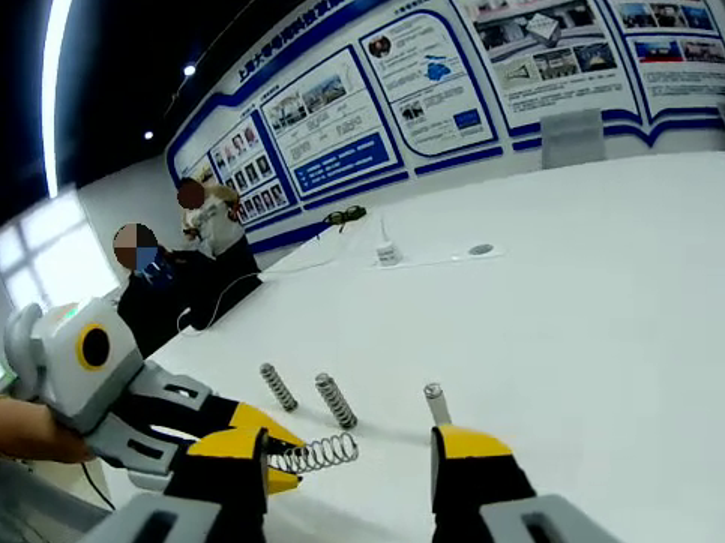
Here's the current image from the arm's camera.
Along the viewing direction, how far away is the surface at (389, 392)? 278 millimeters
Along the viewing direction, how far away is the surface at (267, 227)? 3608 millimeters
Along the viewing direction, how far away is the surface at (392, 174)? 2456 millimeters
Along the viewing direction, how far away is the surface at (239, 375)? 409 millimeters
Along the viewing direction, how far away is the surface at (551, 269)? 354 millimeters
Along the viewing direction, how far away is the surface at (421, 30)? 1693 millimeters
